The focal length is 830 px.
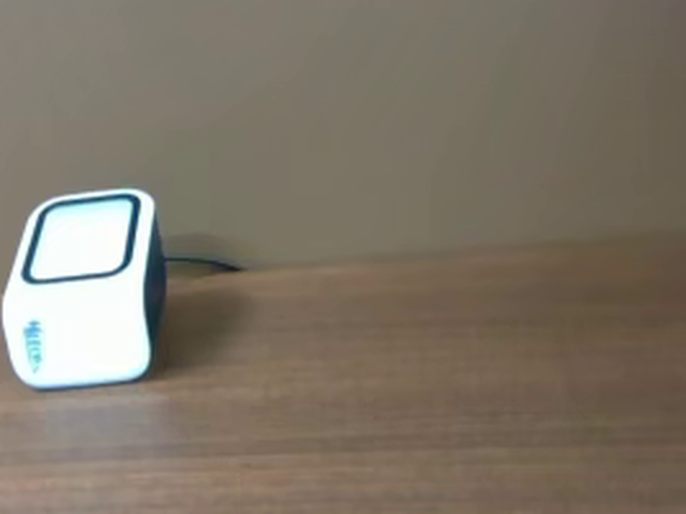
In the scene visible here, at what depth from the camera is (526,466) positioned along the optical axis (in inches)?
15.64

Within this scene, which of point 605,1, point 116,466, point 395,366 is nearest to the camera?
point 116,466

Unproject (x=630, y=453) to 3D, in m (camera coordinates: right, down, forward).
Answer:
(0.135, 0.093, 0.398)

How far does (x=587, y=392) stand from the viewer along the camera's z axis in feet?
1.472

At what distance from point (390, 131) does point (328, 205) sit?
7.1cm

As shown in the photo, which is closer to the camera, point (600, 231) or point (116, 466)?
point (116, 466)

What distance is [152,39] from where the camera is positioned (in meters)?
0.576

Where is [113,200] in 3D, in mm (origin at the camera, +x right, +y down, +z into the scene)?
(-156, -38, 554)

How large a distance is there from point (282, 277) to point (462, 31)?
0.706 feet

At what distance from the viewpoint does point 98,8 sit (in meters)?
0.569

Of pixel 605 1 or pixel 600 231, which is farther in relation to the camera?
pixel 600 231

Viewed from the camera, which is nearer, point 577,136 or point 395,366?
point 395,366

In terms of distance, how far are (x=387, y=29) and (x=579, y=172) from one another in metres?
0.172

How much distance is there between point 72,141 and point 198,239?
11.8cm

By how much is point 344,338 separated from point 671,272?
223 millimetres

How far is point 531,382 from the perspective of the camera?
46.1 cm

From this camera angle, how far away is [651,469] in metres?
0.387

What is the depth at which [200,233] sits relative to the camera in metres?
0.634

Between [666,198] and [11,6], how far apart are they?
0.485 metres

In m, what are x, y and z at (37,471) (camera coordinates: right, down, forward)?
(-0.163, 0.115, 0.428)

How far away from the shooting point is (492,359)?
0.487 metres

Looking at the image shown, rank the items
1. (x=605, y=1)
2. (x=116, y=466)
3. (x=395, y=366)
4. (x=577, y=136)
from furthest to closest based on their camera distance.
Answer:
1. (x=577, y=136)
2. (x=605, y=1)
3. (x=395, y=366)
4. (x=116, y=466)

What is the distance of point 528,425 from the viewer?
0.427 metres
